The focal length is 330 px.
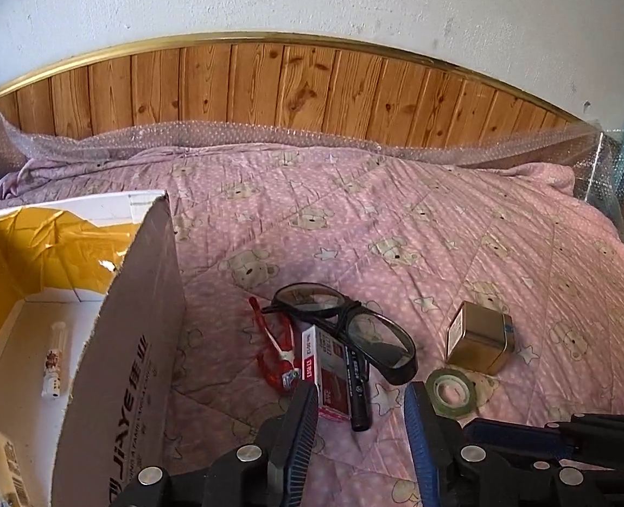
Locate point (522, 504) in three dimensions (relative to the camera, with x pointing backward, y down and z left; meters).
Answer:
(-0.048, 0.056, -0.047)

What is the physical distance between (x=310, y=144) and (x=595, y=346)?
1.949ft

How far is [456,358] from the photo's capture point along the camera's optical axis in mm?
267

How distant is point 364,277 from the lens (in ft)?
1.183

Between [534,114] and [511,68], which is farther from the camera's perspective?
[534,114]

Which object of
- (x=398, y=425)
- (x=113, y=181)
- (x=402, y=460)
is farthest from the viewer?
(x=113, y=181)

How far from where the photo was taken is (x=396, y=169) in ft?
2.071

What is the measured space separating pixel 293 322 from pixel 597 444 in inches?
9.83

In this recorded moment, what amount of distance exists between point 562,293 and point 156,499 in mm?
512

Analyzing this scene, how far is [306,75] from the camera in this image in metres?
0.557

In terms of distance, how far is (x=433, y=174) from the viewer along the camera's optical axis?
0.639 metres

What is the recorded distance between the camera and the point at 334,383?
230 mm

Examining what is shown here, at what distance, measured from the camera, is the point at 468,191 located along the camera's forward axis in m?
0.601

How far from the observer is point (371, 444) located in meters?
0.213

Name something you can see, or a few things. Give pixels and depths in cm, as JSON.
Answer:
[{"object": "red-white carton", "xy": [330, 370], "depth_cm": 23.6}, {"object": "white cardboard box", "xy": [126, 370], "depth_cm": 15.4}, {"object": "pink bear-print bed quilt", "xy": [468, 261], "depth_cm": 41.1}]

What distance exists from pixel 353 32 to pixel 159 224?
0.517 meters

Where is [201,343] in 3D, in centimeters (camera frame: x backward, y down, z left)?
(-27.3, 7.5, 9.8)

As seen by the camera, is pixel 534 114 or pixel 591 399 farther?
pixel 534 114
